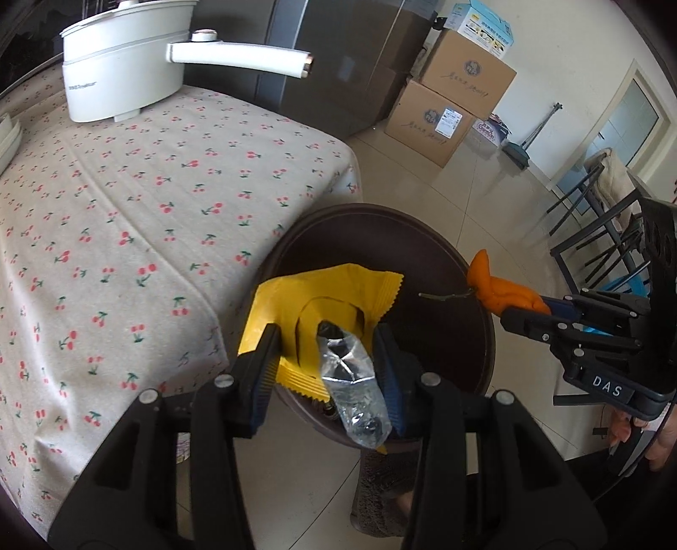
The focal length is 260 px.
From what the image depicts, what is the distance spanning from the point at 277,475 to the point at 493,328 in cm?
40.9

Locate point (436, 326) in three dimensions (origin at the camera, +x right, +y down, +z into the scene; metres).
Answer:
(0.153, 0.084, 0.337)

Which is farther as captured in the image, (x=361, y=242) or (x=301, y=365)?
(x=361, y=242)

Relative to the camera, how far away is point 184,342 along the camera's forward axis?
0.461ft

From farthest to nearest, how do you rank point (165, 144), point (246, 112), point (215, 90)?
point (215, 90)
point (246, 112)
point (165, 144)

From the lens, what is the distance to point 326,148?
29.3 centimetres

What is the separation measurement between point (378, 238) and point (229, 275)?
208mm

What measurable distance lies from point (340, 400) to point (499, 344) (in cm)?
73.8

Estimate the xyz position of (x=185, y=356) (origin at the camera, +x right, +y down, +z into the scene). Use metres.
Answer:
(-0.092, 0.058, 0.145)

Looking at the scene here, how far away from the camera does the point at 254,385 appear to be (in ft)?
0.238

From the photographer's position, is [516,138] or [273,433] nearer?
[273,433]

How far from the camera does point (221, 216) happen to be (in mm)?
193

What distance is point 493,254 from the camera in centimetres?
83.6

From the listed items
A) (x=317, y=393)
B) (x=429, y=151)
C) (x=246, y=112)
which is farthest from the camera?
(x=429, y=151)

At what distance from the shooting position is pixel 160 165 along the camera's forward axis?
210 mm

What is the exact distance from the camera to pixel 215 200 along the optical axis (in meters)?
0.201

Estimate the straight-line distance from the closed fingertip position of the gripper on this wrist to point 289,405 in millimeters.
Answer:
83

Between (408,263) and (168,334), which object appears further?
(408,263)

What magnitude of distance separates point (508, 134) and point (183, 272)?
271.4 centimetres

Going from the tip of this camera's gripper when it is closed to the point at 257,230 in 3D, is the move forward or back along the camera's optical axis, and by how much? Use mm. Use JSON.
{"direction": "forward", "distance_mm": 63}

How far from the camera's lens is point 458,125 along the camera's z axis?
0.888m

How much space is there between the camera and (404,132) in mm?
1018

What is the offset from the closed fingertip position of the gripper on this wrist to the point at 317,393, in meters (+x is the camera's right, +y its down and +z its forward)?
(-0.005, 0.030, -0.009)

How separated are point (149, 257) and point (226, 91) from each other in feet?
1.649

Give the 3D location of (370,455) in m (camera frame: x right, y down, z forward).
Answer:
(0.075, 0.323, 0.355)

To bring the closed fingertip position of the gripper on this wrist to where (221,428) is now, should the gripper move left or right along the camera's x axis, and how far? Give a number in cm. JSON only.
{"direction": "left", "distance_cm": 2.8}
